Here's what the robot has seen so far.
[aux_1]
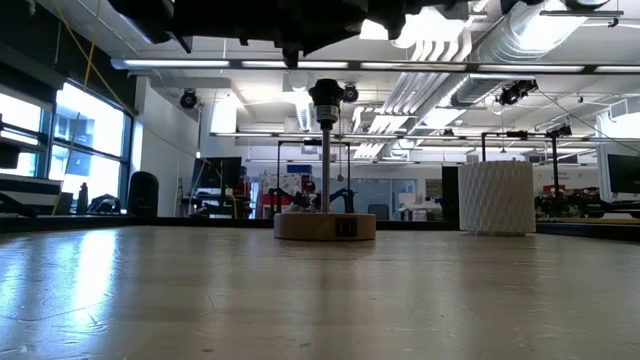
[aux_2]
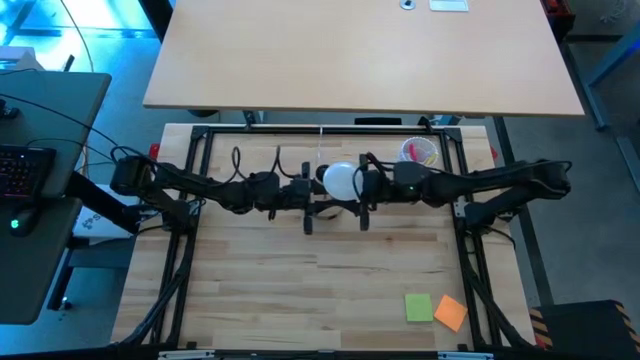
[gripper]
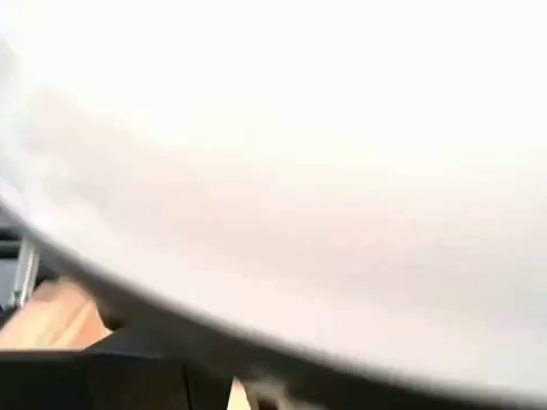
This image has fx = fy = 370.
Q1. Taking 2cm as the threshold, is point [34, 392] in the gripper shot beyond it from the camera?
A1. yes

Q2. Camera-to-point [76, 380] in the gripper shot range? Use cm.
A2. 3.6cm

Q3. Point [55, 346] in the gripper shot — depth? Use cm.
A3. 46.1cm

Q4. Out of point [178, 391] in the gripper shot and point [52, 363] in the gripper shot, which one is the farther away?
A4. point [178, 391] in the gripper shot

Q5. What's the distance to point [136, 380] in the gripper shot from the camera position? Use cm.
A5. 4.6cm

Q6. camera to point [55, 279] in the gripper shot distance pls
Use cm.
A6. 58.0cm

